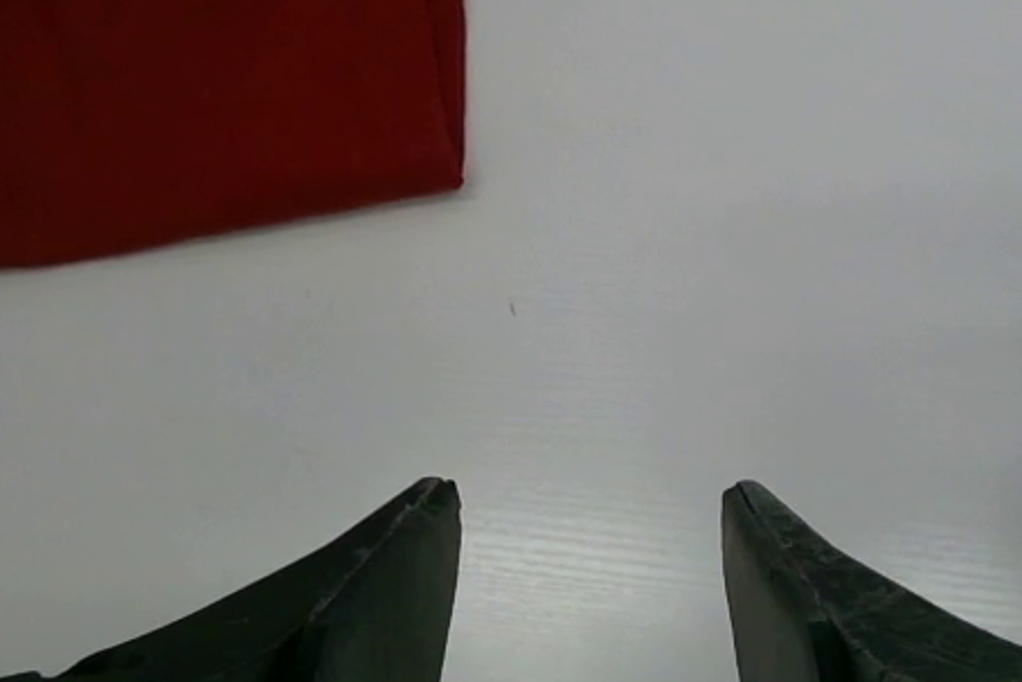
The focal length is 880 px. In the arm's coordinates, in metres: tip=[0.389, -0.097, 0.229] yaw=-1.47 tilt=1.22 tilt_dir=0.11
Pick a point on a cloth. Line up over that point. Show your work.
Cloth: pixel (183, 39)
Where the gripper would land: (632, 612)
Offset right in the picture ≈ -0.202 m
Offset up in the picture ≈ 0.256 m
Picture right, in the arm's axes = (cos(yaw), sin(yaw)) = (cos(-1.47), sin(-1.47)) = (0.101, -0.995)
Picture up, in the arm's axes = (-sin(yaw), cos(yaw)) = (0.995, 0.101)
Move = offset right × picture right + offset up × picture up = -0.202 × (0.101, -0.995) + 0.256 × (0.995, 0.101) = (0.234, 0.227) m
Goal = tip + move = (0.389, -0.097) + (0.234, 0.227) = (0.623, 0.130) m
Length of the move = √(0.234² + 0.227²) = 0.326 m
Lined up already (within 0.02 m)? 0.326 ≥ 0.02, so no
